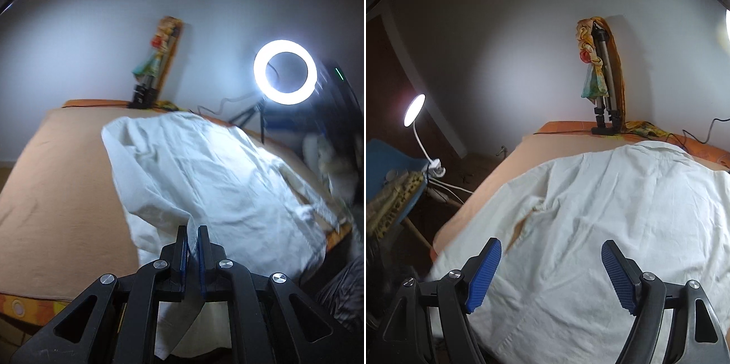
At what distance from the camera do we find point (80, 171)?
0.256m

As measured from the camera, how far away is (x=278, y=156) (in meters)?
0.653

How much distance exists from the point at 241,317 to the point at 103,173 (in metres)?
0.279

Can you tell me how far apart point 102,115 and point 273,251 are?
509mm

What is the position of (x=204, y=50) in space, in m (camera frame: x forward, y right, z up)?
(0.468, 0.069, 0.461)

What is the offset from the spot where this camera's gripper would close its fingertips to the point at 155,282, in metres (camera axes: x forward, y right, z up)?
(-0.063, -0.020, -0.007)

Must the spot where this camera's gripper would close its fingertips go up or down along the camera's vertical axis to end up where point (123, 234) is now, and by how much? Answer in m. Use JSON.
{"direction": "down", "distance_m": 0.028}

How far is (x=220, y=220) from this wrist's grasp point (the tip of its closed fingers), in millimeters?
144

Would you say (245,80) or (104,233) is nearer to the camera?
(104,233)

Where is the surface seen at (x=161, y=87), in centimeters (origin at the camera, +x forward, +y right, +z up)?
(50.5, -7.1, 31.0)

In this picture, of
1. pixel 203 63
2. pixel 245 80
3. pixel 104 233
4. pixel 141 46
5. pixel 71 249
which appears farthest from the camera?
pixel 245 80

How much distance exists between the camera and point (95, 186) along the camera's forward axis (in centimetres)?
24.5

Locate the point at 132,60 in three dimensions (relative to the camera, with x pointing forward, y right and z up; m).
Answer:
(0.446, -0.170, 0.399)

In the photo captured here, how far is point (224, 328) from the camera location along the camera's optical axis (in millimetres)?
148

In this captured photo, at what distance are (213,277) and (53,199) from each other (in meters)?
0.244

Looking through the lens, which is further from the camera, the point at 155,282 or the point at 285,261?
the point at 285,261

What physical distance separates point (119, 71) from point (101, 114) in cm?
18.4

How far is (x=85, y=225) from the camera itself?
19.4 cm

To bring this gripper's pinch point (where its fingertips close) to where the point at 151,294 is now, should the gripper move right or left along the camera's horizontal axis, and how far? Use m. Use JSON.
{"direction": "left", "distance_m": 0.020}

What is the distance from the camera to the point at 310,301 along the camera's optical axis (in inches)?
1.63

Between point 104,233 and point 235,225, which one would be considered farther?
point 235,225

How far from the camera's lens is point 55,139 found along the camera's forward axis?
29.2 centimetres

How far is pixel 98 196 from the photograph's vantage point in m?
0.234

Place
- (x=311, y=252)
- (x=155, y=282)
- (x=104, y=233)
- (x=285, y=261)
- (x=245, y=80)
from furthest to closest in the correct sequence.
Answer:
(x=245, y=80) → (x=311, y=252) → (x=285, y=261) → (x=104, y=233) → (x=155, y=282)

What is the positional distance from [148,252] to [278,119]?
219 mm

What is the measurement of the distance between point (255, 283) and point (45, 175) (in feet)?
1.035

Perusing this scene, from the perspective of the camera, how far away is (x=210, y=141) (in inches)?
18.16
